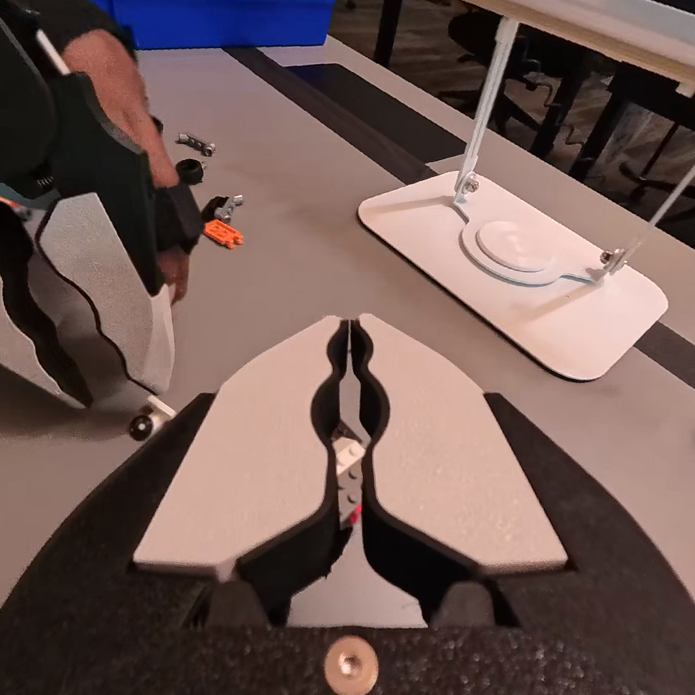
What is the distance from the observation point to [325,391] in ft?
0.319

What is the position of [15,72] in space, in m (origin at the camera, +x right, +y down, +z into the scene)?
(-0.093, -0.076, 0.127)

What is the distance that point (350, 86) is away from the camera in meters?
0.564

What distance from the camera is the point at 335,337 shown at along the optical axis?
0.380ft

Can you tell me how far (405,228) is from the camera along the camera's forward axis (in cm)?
36.5

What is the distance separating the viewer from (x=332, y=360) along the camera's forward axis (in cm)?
11.1

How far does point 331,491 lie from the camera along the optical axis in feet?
0.244

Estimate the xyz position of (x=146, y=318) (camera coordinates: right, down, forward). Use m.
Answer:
(-0.078, -0.011, 0.176)

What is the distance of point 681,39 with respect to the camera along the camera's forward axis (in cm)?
21.5

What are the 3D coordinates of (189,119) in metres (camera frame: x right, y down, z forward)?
(-0.152, -0.218, 0.433)

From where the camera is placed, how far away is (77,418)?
0.214 metres

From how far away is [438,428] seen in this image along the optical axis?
87 mm

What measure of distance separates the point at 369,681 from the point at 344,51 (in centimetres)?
75.8
